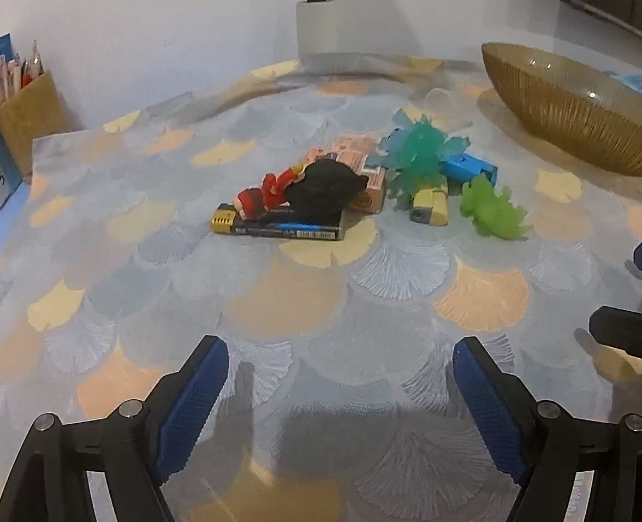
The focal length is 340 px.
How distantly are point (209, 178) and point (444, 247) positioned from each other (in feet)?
0.589

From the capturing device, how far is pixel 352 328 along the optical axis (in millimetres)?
151

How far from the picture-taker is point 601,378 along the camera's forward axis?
0.373ft

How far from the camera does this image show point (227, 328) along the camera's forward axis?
0.510ft

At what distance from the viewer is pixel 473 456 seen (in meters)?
0.105

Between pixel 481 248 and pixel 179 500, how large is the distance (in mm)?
199

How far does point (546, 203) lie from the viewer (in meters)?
0.203

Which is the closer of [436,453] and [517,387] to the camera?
[517,387]

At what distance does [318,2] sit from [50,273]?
1.139ft

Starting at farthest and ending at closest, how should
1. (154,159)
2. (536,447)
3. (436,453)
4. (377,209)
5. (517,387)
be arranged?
(154,159)
(377,209)
(436,453)
(517,387)
(536,447)

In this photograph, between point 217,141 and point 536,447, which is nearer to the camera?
point 536,447

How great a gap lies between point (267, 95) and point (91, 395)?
0.303 m

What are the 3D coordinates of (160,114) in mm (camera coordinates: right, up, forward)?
(-181, 161, 318)

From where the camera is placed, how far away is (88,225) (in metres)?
0.223

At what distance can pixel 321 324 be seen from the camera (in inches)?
6.09

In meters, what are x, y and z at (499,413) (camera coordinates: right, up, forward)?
(0.046, -0.041, 0.073)

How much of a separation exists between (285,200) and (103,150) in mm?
274

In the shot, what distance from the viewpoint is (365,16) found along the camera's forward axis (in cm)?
35.1

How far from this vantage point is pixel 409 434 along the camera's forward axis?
4.55 inches

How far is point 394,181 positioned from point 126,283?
17.6 centimetres

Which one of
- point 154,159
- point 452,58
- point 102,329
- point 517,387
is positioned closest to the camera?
point 517,387

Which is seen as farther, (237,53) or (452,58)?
(452,58)

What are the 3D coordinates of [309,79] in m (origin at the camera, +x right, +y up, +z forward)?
(-0.013, 0.189, 0.315)
